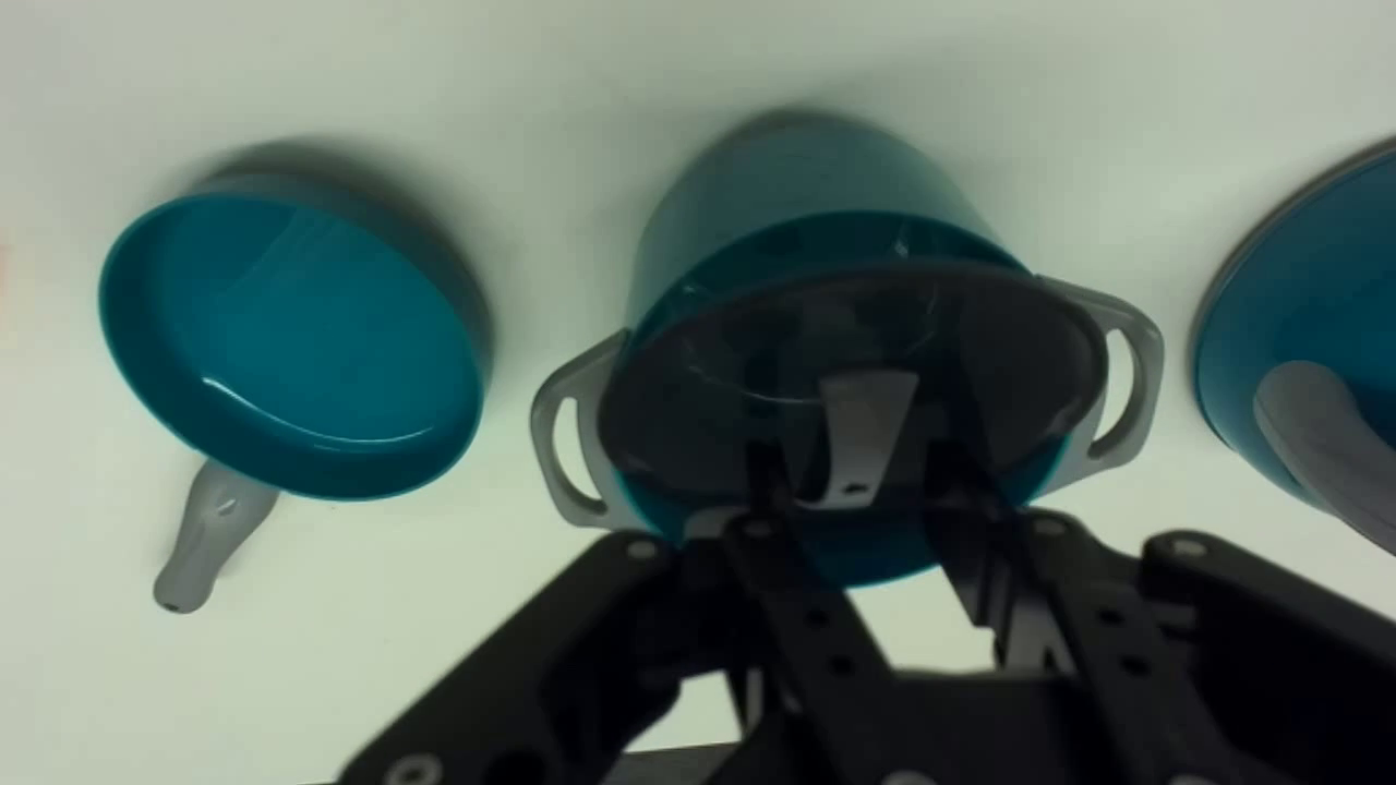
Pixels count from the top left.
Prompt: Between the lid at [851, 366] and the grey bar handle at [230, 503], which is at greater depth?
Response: the grey bar handle

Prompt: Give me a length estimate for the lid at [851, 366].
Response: 10.9 centimetres

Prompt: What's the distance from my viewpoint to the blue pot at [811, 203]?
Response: 16.9 centimetres

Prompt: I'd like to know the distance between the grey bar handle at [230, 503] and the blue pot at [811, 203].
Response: 24.1 centimetres

